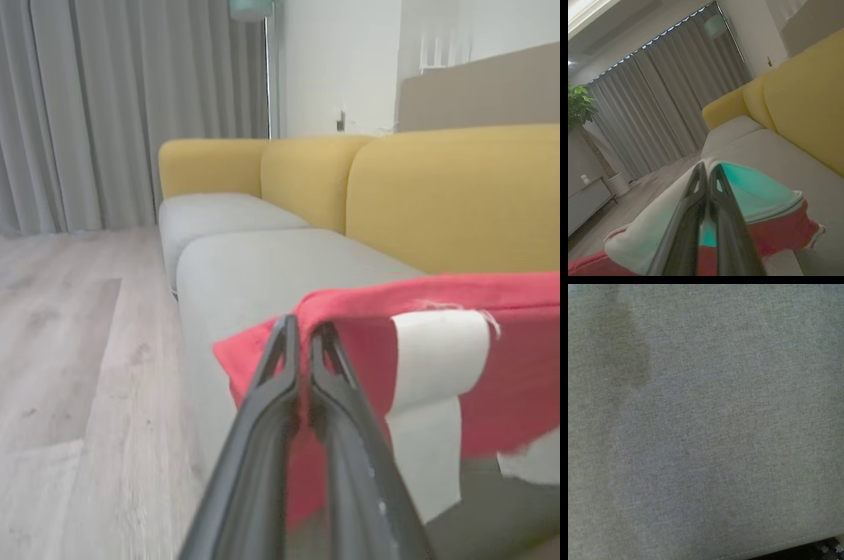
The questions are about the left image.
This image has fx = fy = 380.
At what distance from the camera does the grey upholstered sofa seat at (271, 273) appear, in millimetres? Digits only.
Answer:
839
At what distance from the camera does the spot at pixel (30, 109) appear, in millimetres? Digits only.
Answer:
2725
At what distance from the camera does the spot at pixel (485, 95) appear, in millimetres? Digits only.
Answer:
1122
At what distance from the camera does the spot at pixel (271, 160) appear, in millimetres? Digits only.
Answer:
2192
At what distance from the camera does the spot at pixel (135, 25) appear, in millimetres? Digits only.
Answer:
2771
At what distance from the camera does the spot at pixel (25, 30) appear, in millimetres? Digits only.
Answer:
2587
